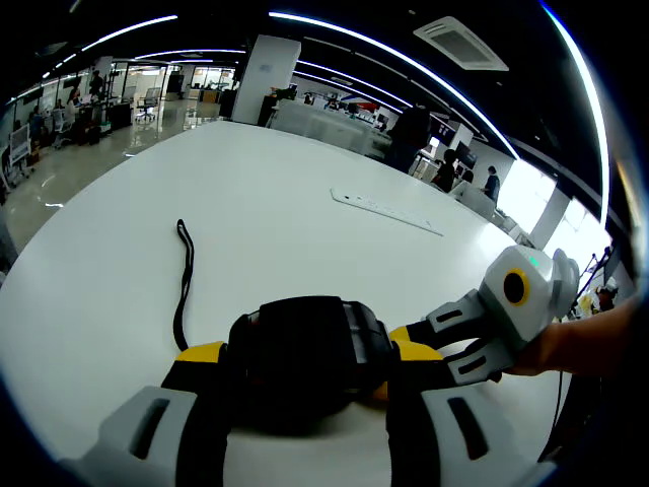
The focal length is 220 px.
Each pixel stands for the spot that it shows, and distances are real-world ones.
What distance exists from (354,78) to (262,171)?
6.350 metres

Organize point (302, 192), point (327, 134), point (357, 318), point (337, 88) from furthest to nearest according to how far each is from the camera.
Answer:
point (337, 88)
point (327, 134)
point (302, 192)
point (357, 318)

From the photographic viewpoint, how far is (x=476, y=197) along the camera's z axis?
1.220 metres

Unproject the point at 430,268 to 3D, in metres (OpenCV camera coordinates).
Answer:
(0.184, 0.033, 0.313)

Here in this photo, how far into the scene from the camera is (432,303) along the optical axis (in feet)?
0.803

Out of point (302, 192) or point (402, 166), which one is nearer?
point (302, 192)

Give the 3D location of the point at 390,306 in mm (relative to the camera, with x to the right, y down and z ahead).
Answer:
(81, 64, 219)

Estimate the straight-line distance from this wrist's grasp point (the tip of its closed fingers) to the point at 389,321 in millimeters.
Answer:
113

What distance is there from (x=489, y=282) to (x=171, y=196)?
37.8cm

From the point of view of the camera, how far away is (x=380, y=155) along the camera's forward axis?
2.850m

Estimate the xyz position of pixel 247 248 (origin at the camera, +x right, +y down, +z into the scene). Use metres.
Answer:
(-0.074, 0.000, 0.219)

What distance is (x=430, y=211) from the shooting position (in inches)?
23.01

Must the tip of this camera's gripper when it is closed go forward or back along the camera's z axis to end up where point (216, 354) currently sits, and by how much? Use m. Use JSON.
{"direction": "back", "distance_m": 0.030}

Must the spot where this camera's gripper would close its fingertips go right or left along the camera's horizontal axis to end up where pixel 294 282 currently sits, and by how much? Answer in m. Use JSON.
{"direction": "left", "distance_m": 0.025}

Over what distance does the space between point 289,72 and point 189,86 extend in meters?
2.756

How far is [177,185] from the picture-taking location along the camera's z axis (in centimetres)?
26.8

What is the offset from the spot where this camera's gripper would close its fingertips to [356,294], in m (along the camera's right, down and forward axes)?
(0.037, -0.010, 0.102)

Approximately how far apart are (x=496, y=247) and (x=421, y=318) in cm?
76.9

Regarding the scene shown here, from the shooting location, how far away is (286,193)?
348 millimetres

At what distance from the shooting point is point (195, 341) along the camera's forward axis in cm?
12.6

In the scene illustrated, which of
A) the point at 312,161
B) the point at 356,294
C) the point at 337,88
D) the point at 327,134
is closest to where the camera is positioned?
the point at 356,294

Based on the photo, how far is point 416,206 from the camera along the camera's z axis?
561 mm

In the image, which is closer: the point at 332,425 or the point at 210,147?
the point at 332,425

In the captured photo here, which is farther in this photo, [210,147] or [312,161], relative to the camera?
[312,161]

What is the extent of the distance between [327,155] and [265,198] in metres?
0.440

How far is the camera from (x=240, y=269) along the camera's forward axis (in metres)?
0.193

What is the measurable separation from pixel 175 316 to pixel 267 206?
8.01 inches
